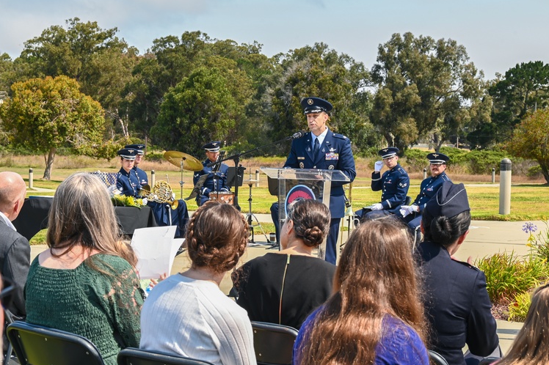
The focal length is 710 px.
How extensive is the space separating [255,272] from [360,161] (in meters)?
45.5

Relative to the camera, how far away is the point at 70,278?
3279mm

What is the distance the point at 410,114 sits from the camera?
62.0m

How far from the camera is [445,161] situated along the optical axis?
10997 millimetres

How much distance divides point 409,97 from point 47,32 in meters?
31.7

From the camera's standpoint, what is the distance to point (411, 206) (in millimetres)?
10524

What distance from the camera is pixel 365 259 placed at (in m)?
2.78

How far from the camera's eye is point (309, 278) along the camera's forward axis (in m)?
3.71

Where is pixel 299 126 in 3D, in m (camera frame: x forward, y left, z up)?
(48.89, -1.73, 3.85)

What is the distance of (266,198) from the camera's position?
24.4 m

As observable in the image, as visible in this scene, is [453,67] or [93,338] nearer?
[93,338]

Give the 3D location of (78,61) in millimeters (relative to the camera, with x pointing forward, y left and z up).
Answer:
(61558, 17015, 10566)

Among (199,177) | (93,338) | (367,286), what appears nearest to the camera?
(367,286)

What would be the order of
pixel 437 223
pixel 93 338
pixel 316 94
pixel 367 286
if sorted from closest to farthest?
pixel 367 286, pixel 93 338, pixel 437 223, pixel 316 94

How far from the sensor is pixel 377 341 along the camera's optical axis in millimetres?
2558

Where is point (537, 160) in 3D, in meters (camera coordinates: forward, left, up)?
(39.94, -14.62, 1.24)

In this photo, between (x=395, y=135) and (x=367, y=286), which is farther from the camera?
(x=395, y=135)

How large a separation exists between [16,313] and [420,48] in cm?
6245

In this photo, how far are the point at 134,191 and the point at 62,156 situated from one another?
40.7 metres

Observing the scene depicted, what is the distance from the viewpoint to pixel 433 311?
3575 mm

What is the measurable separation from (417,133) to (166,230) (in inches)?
2347

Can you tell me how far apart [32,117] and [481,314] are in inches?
1361
